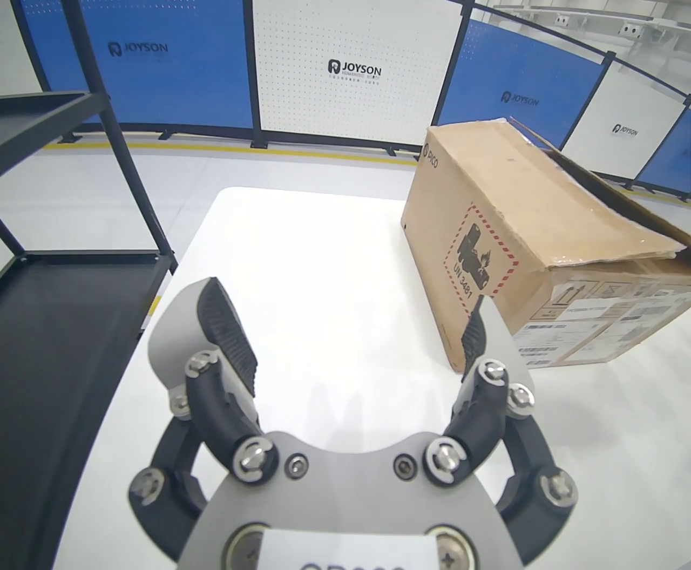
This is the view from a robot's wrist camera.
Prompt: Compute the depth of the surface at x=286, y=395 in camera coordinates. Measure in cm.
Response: Around 25.3 centimetres.

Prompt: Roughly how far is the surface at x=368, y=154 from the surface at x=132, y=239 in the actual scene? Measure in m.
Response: Approximately 1.917 metres.

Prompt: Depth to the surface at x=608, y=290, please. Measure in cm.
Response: I'd estimate 19.8 centimetres.

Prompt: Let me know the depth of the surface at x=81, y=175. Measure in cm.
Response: It's 151.8 centimetres away.

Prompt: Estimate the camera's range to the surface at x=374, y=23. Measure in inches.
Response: 66.2 inches from the camera.

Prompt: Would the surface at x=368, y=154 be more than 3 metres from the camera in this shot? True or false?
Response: False.

